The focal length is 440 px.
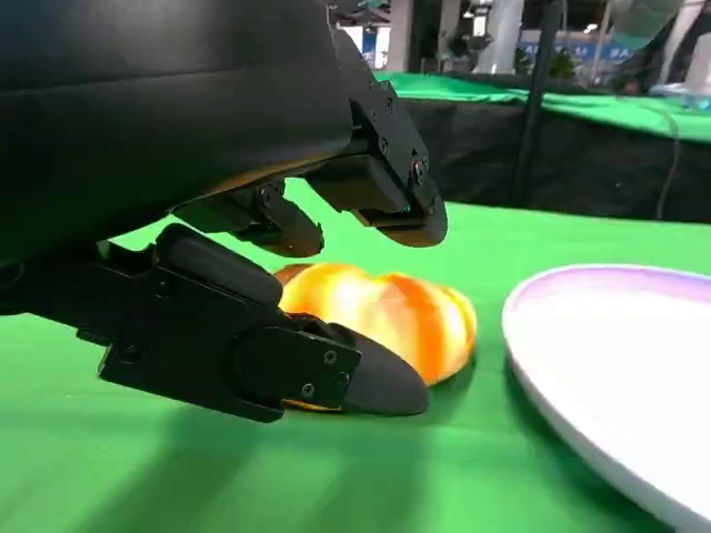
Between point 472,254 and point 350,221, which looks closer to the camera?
point 472,254

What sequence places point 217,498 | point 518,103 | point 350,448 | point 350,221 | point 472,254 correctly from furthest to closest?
point 518,103, point 350,221, point 472,254, point 350,448, point 217,498

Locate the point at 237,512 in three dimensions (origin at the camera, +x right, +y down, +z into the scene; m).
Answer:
(-0.038, 0.074, 0.131)

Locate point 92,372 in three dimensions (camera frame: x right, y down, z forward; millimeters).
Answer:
(-117, 46, 189)

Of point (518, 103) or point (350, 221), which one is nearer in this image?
point (350, 221)

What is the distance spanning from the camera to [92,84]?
0.176ft

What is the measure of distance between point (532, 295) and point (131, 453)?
195 millimetres

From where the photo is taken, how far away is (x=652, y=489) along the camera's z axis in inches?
4.60

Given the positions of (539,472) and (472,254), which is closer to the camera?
(539,472)

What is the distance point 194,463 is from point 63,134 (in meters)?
0.128

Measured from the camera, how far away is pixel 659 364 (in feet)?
0.668

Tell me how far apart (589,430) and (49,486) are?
17.1 centimetres

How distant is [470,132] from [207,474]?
0.746 m

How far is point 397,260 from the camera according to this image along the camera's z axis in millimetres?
319

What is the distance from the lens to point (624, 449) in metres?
0.154

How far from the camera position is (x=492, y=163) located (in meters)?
0.786

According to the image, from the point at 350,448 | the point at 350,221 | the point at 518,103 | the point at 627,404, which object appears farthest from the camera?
the point at 518,103

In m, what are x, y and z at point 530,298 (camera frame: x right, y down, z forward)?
(0.088, 0.016, 0.228)

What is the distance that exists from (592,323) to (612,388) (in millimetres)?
55

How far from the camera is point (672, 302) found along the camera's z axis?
0.251 metres

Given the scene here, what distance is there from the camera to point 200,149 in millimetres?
63

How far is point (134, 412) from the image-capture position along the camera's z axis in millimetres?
168
